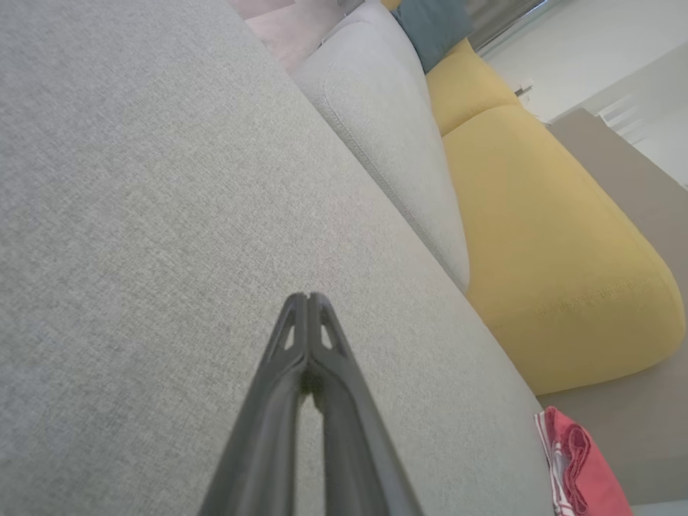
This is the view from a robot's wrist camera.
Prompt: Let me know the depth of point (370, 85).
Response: approx. 76.6 centimetres

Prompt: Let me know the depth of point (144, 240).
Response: approx. 15.0 centimetres

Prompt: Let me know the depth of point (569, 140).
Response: approx. 161.5 centimetres

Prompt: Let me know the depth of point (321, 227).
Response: approx. 27.0 centimetres

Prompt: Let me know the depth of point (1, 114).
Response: approx. 12.3 centimetres

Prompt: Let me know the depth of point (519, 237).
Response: approx. 90.5 centimetres

